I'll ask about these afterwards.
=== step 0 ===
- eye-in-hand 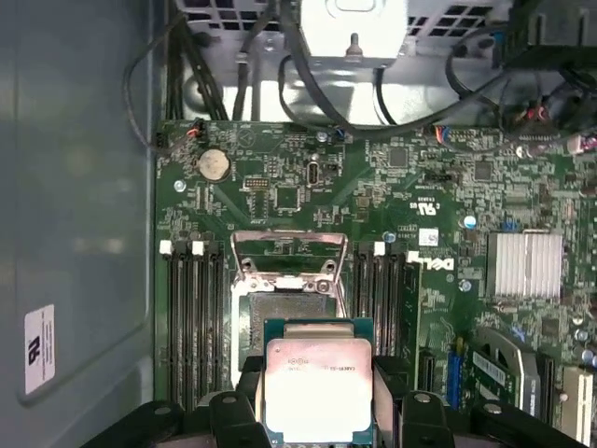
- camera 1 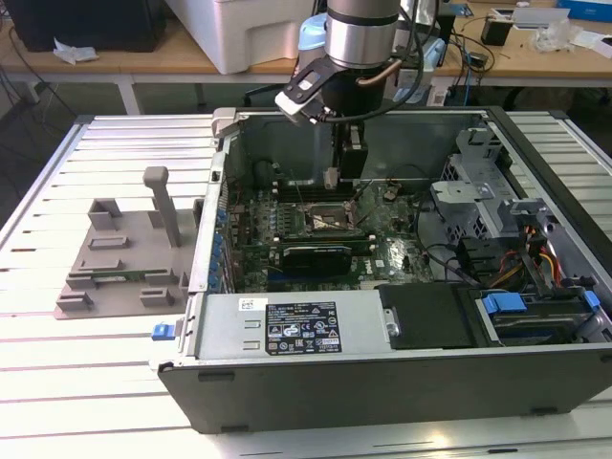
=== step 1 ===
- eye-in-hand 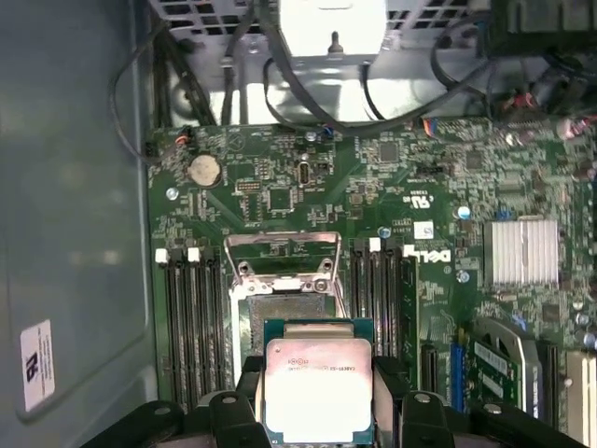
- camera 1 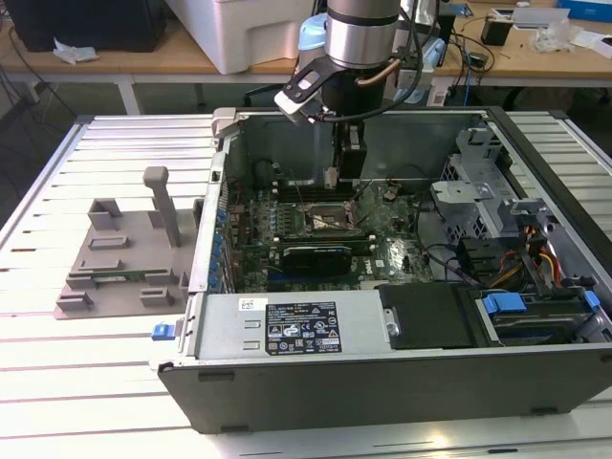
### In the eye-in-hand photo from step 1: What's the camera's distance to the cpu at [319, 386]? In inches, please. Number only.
5.9

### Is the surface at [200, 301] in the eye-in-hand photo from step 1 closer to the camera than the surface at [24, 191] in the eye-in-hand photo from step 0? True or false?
False.

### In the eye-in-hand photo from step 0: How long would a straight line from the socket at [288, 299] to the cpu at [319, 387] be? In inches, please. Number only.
4.0

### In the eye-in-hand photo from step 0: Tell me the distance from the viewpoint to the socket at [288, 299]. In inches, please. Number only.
9.8

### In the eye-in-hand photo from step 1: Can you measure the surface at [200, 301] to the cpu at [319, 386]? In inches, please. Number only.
5.0

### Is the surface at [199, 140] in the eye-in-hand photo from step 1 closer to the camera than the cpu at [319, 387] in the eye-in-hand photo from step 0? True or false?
False.

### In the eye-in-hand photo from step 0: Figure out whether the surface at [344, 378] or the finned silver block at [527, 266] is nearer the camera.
surface at [344, 378]

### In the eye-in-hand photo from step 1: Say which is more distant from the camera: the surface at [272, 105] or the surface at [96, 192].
surface at [272, 105]

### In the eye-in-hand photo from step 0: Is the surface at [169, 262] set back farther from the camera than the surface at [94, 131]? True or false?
True.

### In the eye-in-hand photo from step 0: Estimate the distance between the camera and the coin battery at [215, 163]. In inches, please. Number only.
9.6

